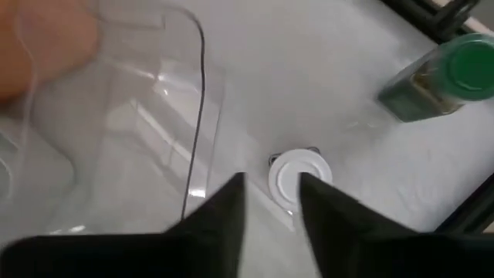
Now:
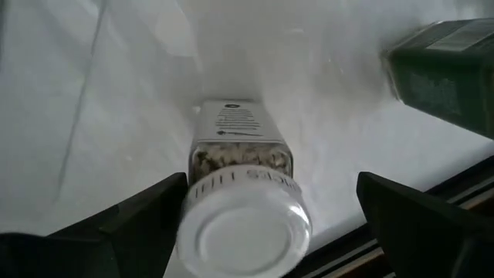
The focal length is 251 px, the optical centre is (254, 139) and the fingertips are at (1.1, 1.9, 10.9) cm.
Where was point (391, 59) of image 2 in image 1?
[381, 100]
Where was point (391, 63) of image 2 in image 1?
[382, 102]
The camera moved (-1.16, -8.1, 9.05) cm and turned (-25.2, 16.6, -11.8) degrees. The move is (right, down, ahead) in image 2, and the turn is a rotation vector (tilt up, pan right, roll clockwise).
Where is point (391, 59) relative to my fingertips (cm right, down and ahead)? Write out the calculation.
In image 1: (381, 100)
Lens distortion: small
With the camera's turn undone = (381, 100) rotated by (25.2, -16.6, 11.8) degrees = (328, 5)
Disparity in x = 328 - 391 = -63 px
Pixels from centre = 328 - 254 = 74 px
Depth = (focal length * move right - pixels from centre * move ahead) / disparity = (251 * (-1.16) - 74 * 9.05) / (-63) = (-291.16 - 669.7) / (-63) = -960.86 / (-63) = 15.3 cm
Right of the camera ~ 8.5 cm
Down from the camera ~ -4.9 cm
From the fingertips = (right, down, depth) - fingertips = (8.5, -4.9, 15.3) - (1.1, 1.9, 10.9) = (7.4, -6.8, 4.4) cm
Would the fingertips close on that exact spot? no
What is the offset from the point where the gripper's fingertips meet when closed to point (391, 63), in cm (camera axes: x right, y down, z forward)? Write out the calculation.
In image 1: (382, 102)
Lens distortion: small
With the camera's turn undone = (382, 102) rotated by (25.2, -16.6, 11.8) degrees = (328, 7)
Disparity in x = 328 - 391 = -63 px
Pixels from centre = 328 - 254 = 74 px
Depth = (focal length * move right - pixels from centre * move ahead) / disparity = (251 * (-1.16) - 74 * 9.05) / (-63) = (-291.16 - 669.7) / (-63) = -960.86 / (-63) = 15.3 cm
Right of the camera ~ 8.5 cm
Down from the camera ~ -4.7 cm
From the fingertips = (right, down, depth) - fingertips = (8.5, -4.7, 15.3) - (1.1, 1.9, 10.9) = (7.4, -6.6, 4.4) cm
Would the fingertips close on that exact spot? no
